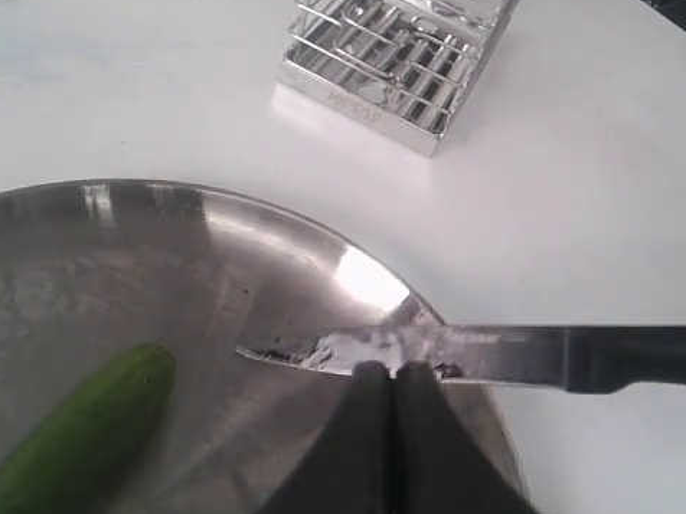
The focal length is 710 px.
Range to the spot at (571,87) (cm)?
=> 47.9 centimetres
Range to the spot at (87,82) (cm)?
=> 35.4 centimetres
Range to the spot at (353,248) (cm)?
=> 32.3 centimetres
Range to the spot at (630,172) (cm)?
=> 43.2 centimetres
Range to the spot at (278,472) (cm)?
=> 24.9 centimetres
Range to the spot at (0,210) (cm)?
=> 27.4 centimetres
